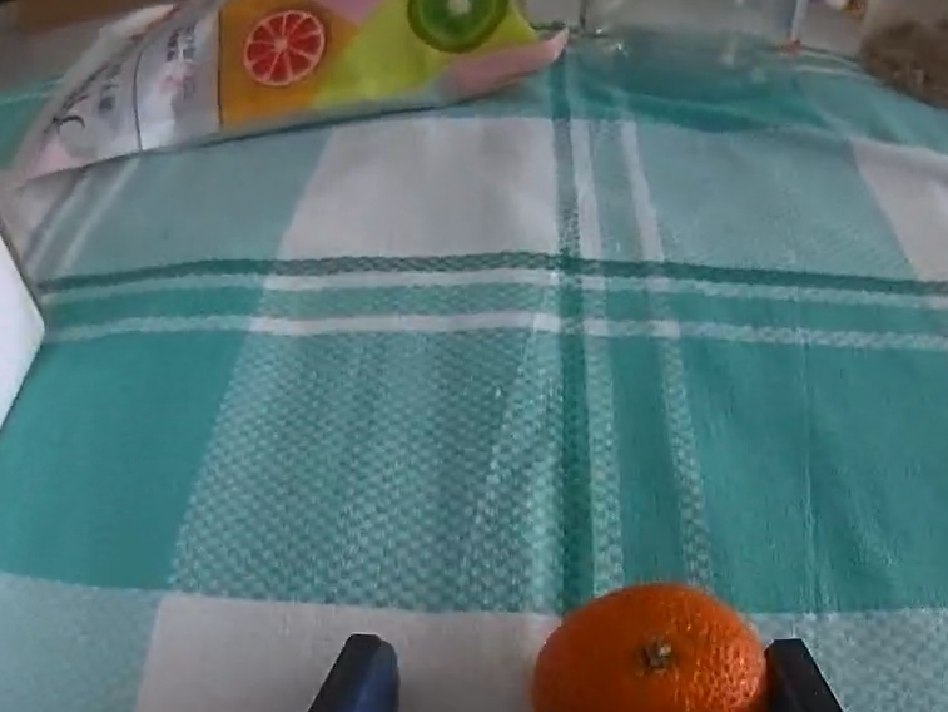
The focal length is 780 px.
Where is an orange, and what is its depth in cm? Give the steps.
Position in the image: (654, 678)
Edges: (531, 695), (765, 695)
Apparent span = 765 − 531 = 234 px
Real span ≈ 3.3 cm
Depth = focal length × real span ÷ apparent span = 780 × 3.3 ÷ 234 = 11.0 cm
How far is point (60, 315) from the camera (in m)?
0.181
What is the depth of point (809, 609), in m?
0.135
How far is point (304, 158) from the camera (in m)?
0.226
